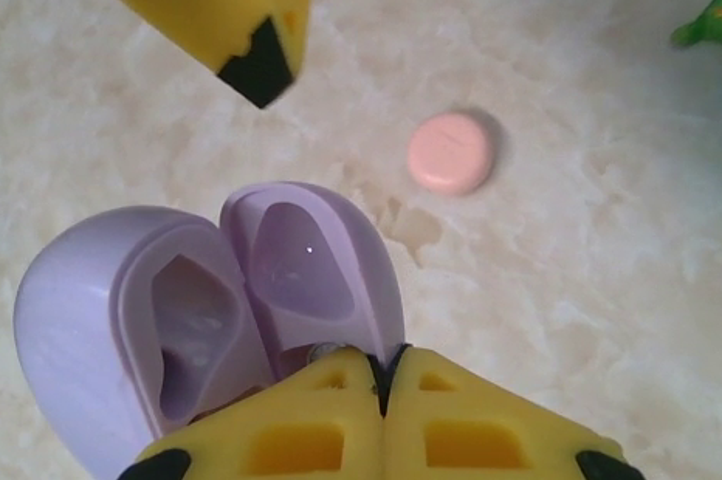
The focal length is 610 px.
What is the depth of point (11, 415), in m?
0.362
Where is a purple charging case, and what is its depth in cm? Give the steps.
Position in the image: (157, 315)
Opposite edges: (28, 382), (374, 230)
Size in the image = sqrt((374 - 28)**2 + (382 - 230)**2) = 378 px
Real size ~ 4.8 cm
Distance from the camera = focal length * real size / size in the image = 610 * 4.8 / 378 = 7.7 cm
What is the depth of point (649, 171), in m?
0.324
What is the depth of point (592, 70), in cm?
35.6
